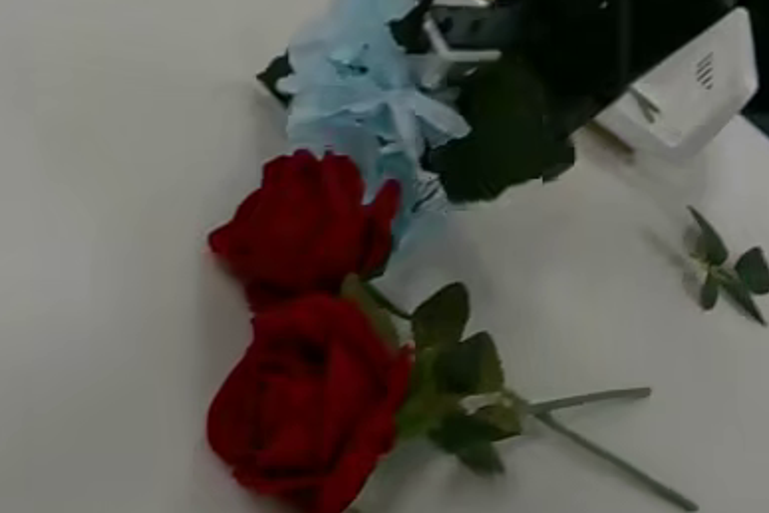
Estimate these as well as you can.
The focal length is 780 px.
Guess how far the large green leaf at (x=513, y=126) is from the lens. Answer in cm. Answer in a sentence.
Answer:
From the viewpoint of this photo, the large green leaf at (x=513, y=126) is 43.7 cm away.
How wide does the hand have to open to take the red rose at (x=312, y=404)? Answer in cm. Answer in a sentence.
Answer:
The red rose at (x=312, y=404) has a width of 7.0 cm.
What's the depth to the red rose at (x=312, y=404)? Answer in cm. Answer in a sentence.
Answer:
The scene depth at the red rose at (x=312, y=404) is 28.1 cm.
